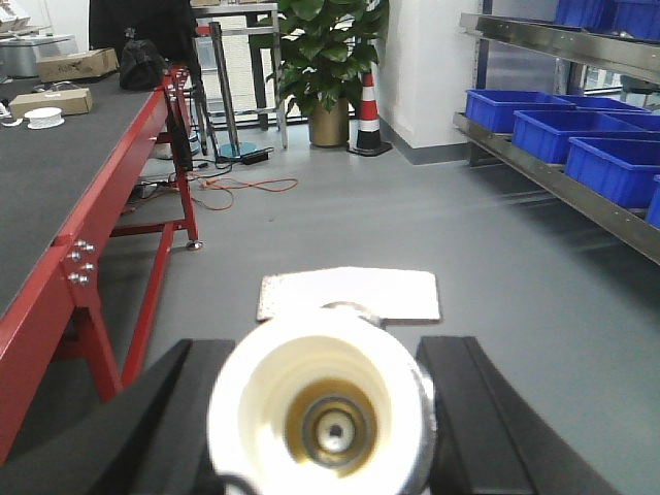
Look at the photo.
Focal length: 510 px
As the crow flies, the valve at pixel column 322, row 414 to the black bag at pixel column 143, row 64 is one hundred ninety-eight centimetres.
The valve at pixel column 322, row 414 appears at a camera distance of ten centimetres.
The range from the camera to the black bag at pixel column 143, row 64 is one hundred eighty-eight centimetres.
The estimated depth of pixel column 431, row 262 from the camera is two hundred twelve centimetres.
The distance between the lens and pixel column 304, row 259 is two hundred seventeen centimetres.
